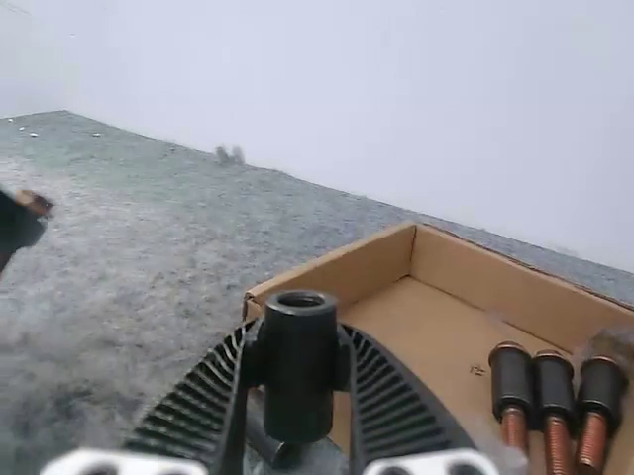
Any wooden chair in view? no
box floor visible? yes
Give a pixel on a black sleeve, and its distance along the optical axis in metres. Don't guess: give "NOT_FOUND" if it isn't shown. 295,380, 0.117 meters
